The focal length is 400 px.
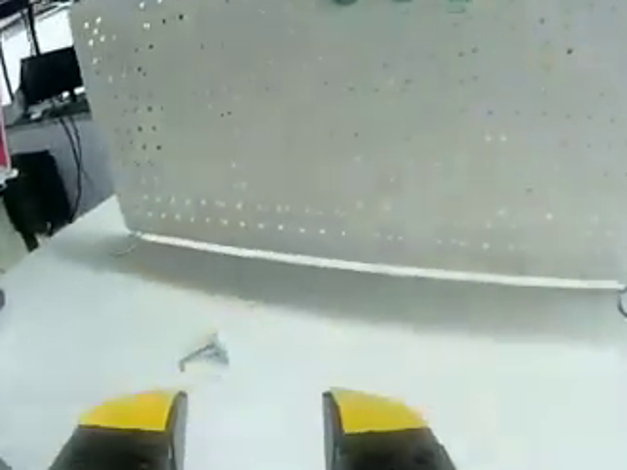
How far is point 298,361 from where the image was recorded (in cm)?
35.7

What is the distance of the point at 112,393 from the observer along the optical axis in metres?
0.324

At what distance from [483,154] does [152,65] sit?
0.373 meters

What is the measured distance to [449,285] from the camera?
42.7 centimetres

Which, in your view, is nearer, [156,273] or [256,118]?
[256,118]

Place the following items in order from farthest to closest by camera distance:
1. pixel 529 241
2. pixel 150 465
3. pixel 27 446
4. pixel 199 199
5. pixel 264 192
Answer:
pixel 199 199 → pixel 264 192 → pixel 529 241 → pixel 27 446 → pixel 150 465

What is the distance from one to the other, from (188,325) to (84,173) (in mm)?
2449

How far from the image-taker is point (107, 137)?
19.38 inches

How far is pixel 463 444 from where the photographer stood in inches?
10.33

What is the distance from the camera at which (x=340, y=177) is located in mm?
414

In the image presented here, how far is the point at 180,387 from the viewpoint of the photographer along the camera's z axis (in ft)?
1.092

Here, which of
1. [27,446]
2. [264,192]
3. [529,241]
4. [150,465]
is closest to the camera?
[150,465]

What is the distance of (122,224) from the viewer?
62.6cm

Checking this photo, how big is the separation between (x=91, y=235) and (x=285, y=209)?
14.50 inches

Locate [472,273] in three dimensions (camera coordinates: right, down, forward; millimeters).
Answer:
(179, 45, 423)

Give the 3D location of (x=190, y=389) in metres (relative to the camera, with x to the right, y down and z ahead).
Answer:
(-0.106, 0.142, 0.331)

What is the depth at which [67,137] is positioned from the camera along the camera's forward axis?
2163mm

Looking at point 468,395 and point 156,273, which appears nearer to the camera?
point 468,395

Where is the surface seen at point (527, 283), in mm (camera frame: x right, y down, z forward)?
(244, 57, 406)

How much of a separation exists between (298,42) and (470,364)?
1.101 feet

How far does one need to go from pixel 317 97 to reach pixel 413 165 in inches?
4.54

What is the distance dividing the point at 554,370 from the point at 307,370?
0.751 feet

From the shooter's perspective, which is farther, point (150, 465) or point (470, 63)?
point (470, 63)
